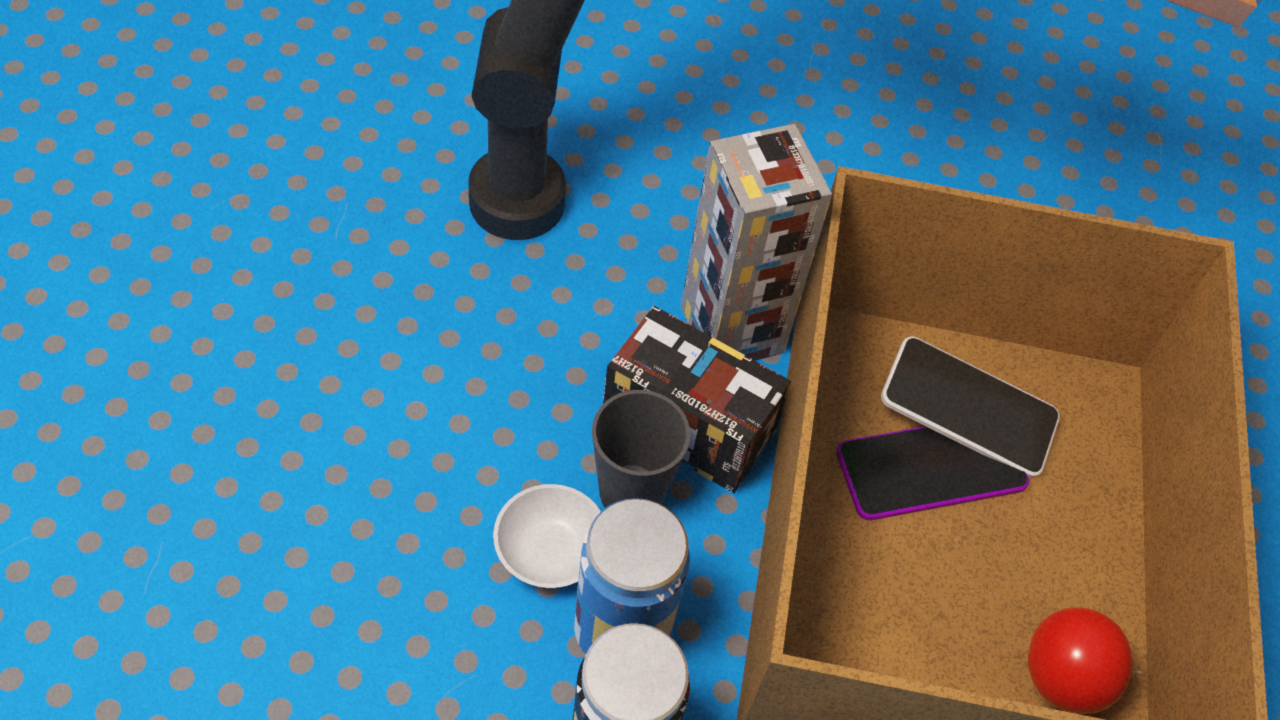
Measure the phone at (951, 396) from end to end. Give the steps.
Physical size ~ 14.1 cm
Edges: (892, 367), (1050, 446)
Size in pixels = sqrt((1050 - 892)**2 + (446 - 367)**2) = 177 px
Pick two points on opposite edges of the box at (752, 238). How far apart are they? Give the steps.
Physical size ~ 9.5 cm
Edges: (695, 228), (814, 249)
Size in pixels = sqrt((814 - 695)**2 + (249 - 228)**2) = 121 px
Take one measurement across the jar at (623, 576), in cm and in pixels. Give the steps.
Physical size ~ 6.9 cm
Edges: (579, 572), (684, 583)
Size in pixels = sqrt((684 - 579)**2 + (583 - 572)**2) = 106 px
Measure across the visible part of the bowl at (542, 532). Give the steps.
Physical size ~ 7.6 cm
Edges: (526, 582), (558, 485)
Size in pixels = sqrt((558 - 526)**2 + (582 - 485)**2) = 102 px
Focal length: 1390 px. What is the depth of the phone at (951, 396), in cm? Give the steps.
Depth = focal length * physical size / size in pixels = 1390 * 14.1 / 177 = 110.7 cm
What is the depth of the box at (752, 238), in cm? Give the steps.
Depth = focal length * physical size / size in pixels = 1390 * 9.5 / 121 = 109.1 cm
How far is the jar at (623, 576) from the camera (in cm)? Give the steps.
Depth = focal length * physical size / size in pixels = 1390 * 6.9 / 106 = 90.5 cm
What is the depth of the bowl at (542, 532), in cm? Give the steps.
Depth = focal length * physical size / size in pixels = 1390 * 7.6 / 102 = 103.6 cm
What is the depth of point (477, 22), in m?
1.341
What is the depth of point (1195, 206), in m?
1.285
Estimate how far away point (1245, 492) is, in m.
0.921
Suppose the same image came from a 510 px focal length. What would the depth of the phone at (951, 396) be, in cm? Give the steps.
Depth = focal length * physical size / size in pixels = 510 * 14.1 / 177 = 40.6 cm
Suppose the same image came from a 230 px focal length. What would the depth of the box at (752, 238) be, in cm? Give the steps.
Depth = focal length * physical size / size in pixels = 230 * 9.5 / 121 = 18.1 cm
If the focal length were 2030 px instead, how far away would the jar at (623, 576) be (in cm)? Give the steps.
Depth = focal length * physical size / size in pixels = 2030 * 6.9 / 106 = 132.1 cm
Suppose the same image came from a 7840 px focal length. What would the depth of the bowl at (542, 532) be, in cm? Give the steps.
Depth = focal length * physical size / size in pixels = 7840 * 7.6 / 102 = 584.2 cm
